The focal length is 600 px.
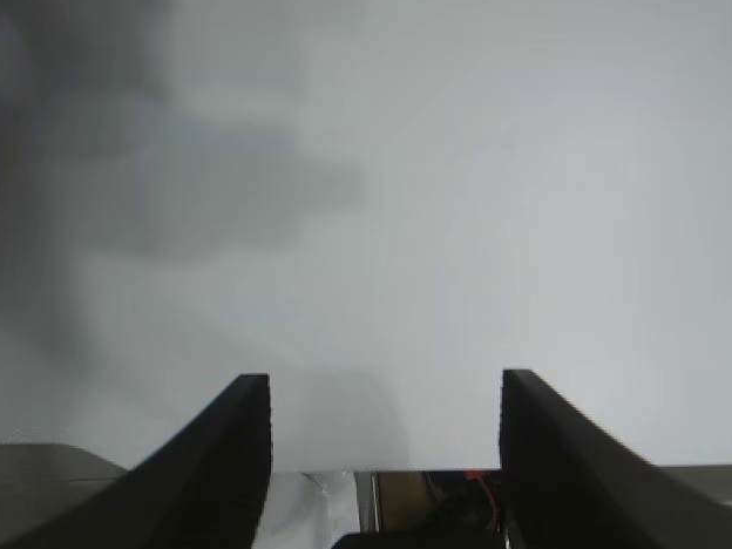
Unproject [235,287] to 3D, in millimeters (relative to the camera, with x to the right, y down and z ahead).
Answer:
(-76, 8, 351)

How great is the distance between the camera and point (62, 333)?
35.7 cm

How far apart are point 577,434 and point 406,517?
35.7 cm

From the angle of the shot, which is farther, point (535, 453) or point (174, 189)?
point (174, 189)

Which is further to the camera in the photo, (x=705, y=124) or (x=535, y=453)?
(x=705, y=124)

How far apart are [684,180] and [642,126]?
40 mm

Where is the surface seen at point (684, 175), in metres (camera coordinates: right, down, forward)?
(0.178, -0.056, 0.337)

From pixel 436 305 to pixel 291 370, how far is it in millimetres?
96

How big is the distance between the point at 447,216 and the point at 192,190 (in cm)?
14.3

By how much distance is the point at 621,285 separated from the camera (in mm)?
353

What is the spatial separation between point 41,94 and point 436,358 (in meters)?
0.263

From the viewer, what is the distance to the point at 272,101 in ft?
1.059

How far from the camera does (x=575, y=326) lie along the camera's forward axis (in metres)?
0.359

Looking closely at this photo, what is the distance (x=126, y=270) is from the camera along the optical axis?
1.140ft

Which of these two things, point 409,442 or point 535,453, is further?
point 409,442

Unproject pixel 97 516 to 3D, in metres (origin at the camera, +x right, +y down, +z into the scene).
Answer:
(-0.032, 0.029, 0.075)

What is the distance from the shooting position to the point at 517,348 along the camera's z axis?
36.3 cm

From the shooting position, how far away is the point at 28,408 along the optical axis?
374mm

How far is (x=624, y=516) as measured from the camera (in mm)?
69

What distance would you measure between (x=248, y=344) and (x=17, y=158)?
0.161m

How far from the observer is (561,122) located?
12.94 inches
